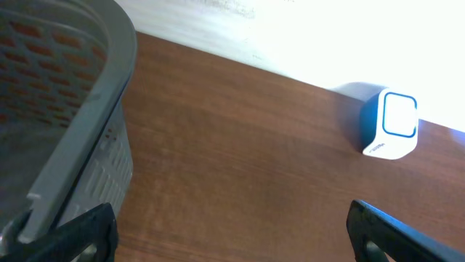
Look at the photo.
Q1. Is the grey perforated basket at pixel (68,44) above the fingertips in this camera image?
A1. yes

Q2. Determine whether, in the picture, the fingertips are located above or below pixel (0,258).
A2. above

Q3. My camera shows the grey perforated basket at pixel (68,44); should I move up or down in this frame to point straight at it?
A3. up

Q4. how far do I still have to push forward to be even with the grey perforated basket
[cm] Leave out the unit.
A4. 16.9

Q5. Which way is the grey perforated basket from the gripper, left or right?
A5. left

